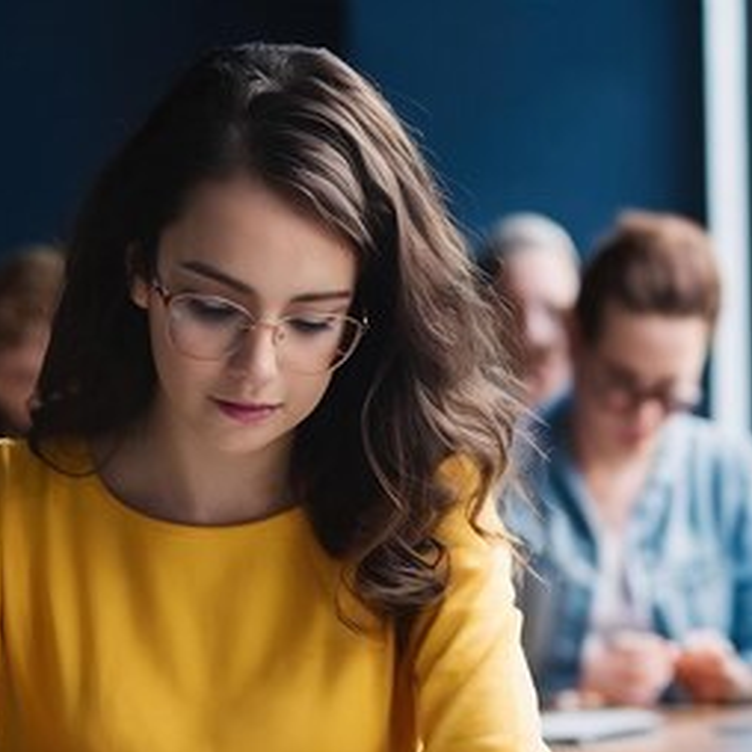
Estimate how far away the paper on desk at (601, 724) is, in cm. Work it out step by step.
Opposite edges: (541, 727), (659, 725)
True size: about 16.9 cm
Size in the image = sqrt((659 - 541)^2 + (727 - 725)^2) = 118 px
Focal length: about 2540 px
Depth = focal length * true size / size in the image = 2540 * 16.9 / 118 = 363.8 cm
